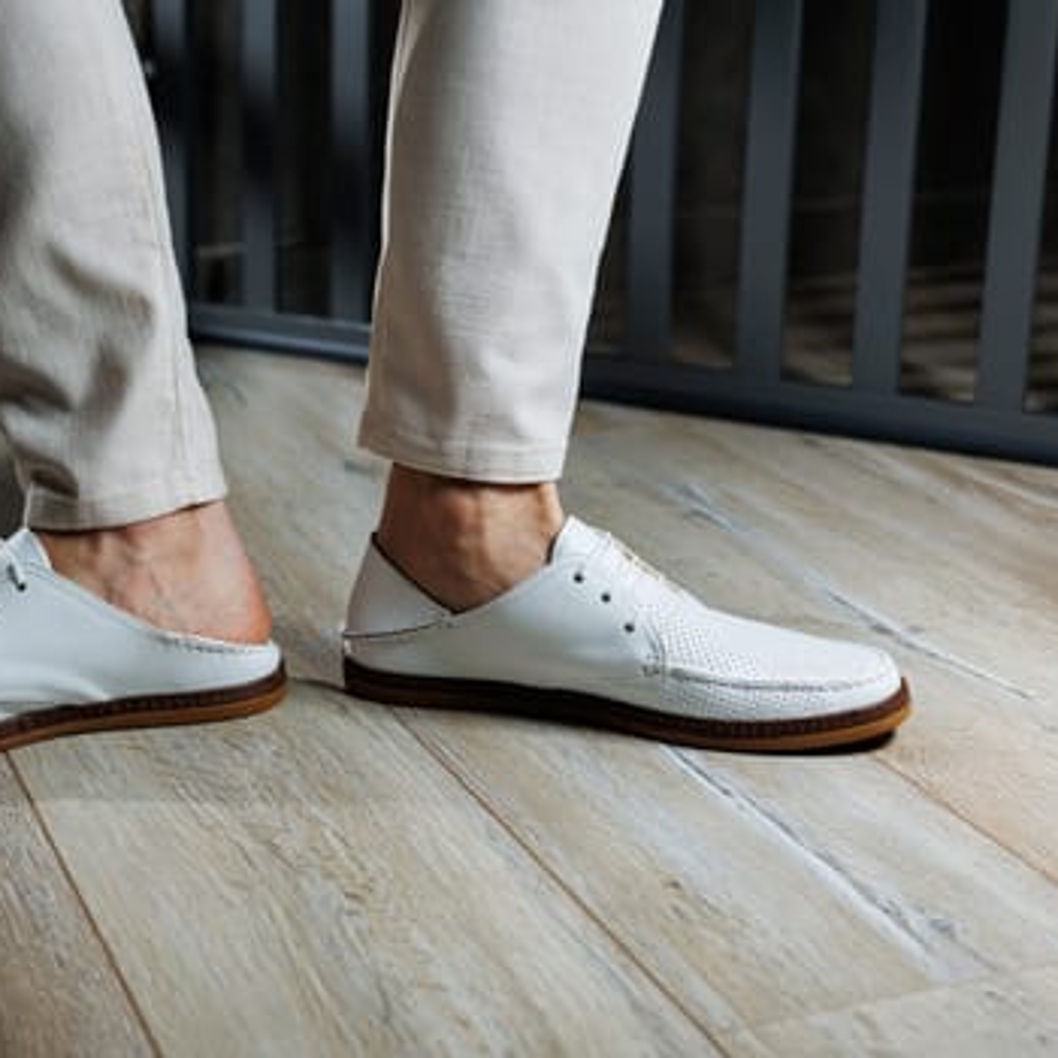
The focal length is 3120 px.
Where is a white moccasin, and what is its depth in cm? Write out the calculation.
Position in the image: (618, 657)
Endpoints: (352, 621), (908, 705)
Span in the image = √((908 - 352)² + (705 - 621)²) = 562 px
True span ≈ 28.2 cm
Distance from the camera = focal length × true span / span in the image = 3120 × 28.2 / 562 = 156.6 cm
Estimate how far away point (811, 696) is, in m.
1.551
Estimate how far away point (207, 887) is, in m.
1.434
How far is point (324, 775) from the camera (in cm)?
154.2
